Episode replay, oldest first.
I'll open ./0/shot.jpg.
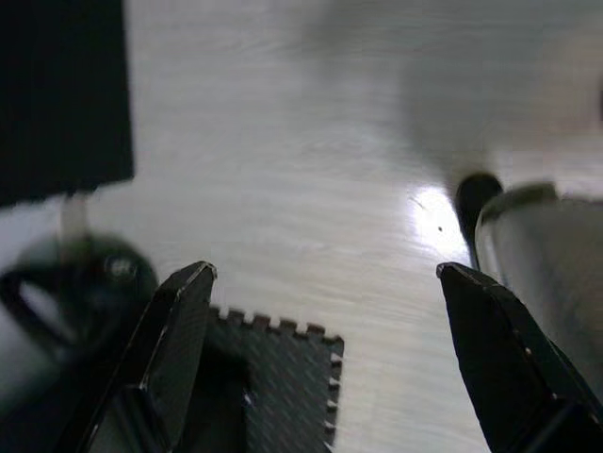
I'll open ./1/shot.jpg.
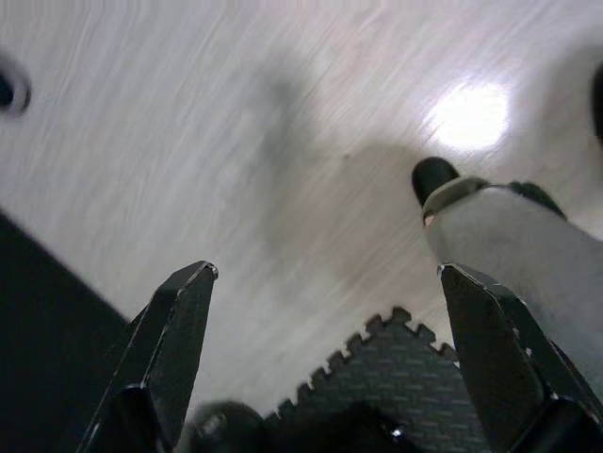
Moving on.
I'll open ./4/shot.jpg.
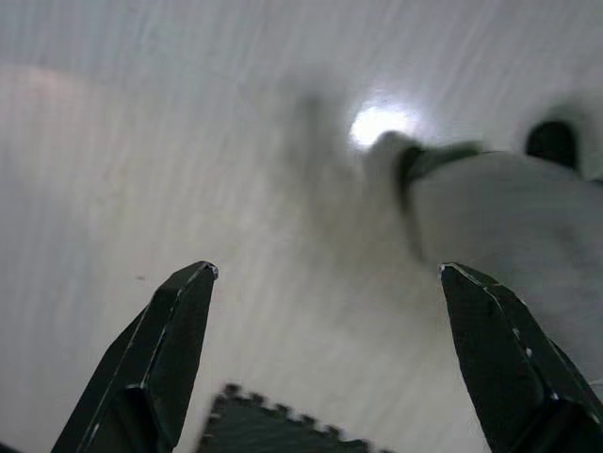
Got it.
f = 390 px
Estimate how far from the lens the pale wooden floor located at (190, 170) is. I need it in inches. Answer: 24.2 inches
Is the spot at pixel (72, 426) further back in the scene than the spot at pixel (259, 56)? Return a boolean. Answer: false
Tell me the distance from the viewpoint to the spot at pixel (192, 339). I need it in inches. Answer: 3.6 inches
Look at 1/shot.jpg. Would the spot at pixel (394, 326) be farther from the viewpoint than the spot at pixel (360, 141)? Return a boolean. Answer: true
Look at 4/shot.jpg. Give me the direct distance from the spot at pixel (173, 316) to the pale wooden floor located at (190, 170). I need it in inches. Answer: 22.4 inches
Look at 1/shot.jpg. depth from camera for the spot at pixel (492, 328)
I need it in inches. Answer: 3.2 inches
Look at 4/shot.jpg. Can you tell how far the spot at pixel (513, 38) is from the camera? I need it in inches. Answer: 20.3 inches
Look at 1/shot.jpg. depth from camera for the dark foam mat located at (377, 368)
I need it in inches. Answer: 28.7 inches
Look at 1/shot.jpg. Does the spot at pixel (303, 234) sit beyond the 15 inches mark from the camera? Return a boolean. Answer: true
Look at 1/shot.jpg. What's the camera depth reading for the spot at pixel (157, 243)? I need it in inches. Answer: 29.8 inches
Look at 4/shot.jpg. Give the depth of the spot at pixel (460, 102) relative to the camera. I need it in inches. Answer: 21.2 inches
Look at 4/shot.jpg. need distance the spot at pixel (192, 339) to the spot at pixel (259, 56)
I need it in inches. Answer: 21.7 inches
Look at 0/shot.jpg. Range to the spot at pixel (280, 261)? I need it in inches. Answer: 26.3 inches
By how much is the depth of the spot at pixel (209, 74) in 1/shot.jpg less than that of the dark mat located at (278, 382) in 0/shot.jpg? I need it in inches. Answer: 5.2 inches
